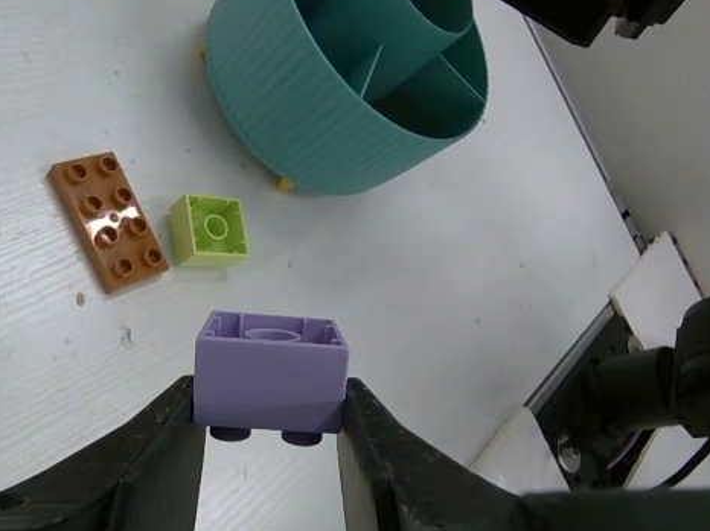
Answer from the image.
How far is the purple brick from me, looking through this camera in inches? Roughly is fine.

5

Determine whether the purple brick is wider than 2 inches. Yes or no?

No

